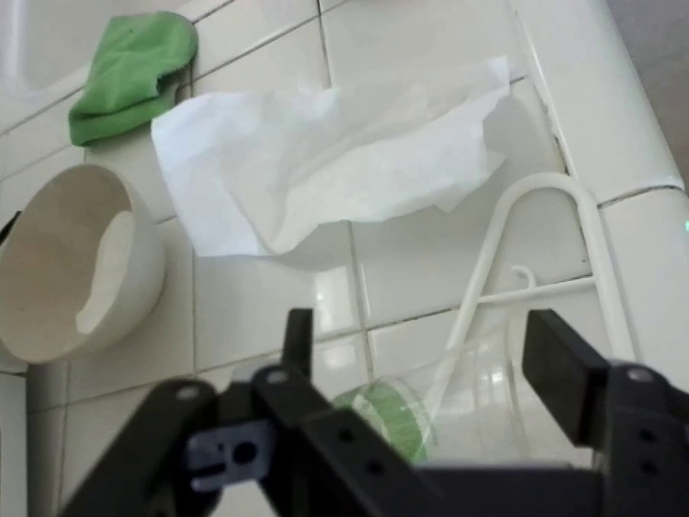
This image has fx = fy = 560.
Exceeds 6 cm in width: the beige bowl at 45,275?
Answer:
yep
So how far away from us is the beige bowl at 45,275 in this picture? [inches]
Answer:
14.5 in
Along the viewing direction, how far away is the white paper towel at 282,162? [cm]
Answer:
32.8 cm
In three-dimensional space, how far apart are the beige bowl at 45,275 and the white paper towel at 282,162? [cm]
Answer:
17.7 cm
